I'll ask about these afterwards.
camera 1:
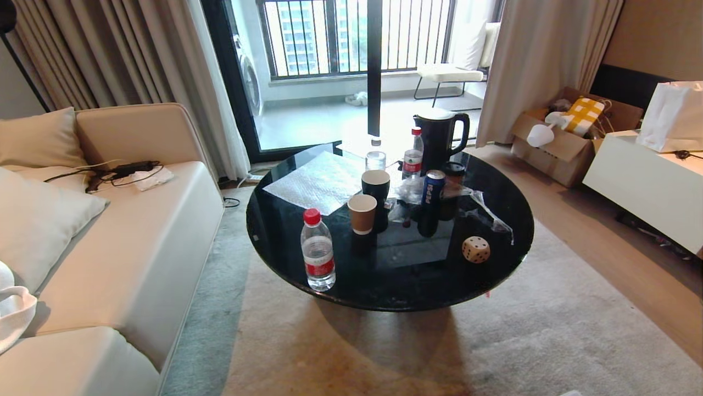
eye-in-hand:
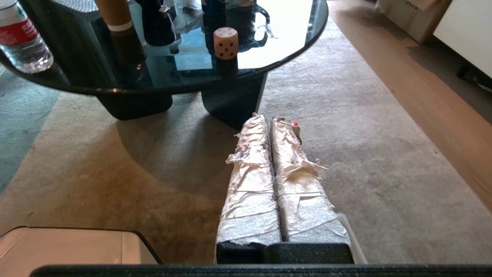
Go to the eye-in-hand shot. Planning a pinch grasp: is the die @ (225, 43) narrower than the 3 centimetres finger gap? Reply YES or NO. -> NO
